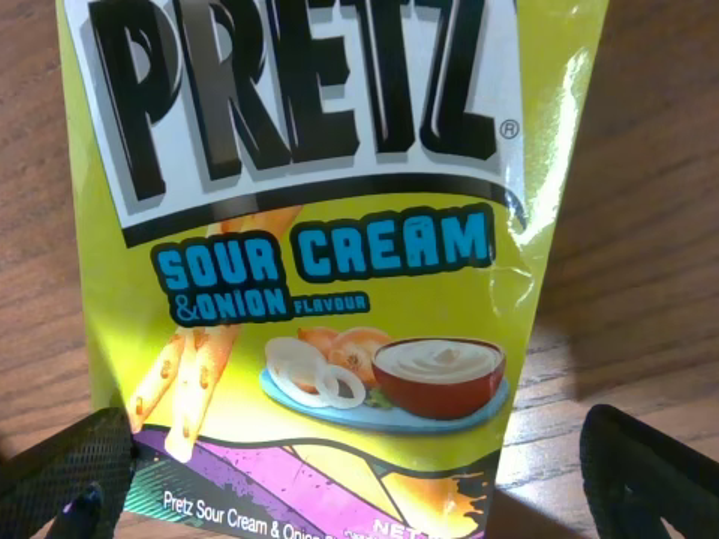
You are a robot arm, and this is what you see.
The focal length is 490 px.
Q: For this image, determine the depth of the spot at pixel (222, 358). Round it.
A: 0.08 m.
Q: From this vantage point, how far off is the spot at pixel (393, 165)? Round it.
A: 0.07 m.
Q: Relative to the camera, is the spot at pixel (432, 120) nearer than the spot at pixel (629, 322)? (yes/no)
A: Yes.
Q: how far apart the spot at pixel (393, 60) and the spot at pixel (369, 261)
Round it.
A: 0.03 m.
